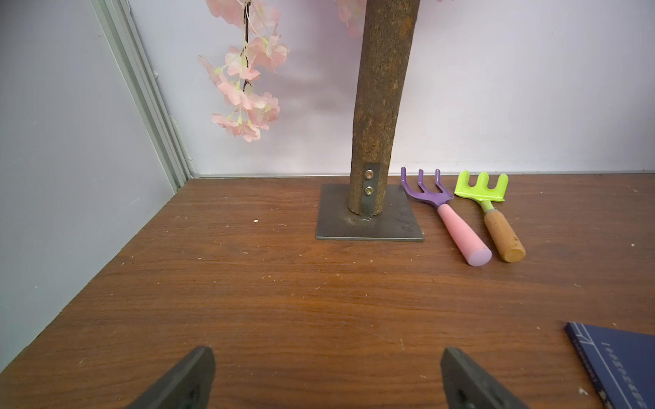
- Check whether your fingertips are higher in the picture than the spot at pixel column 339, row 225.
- no
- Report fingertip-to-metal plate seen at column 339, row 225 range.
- around 23.3 cm
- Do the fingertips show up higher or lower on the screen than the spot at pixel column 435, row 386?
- higher
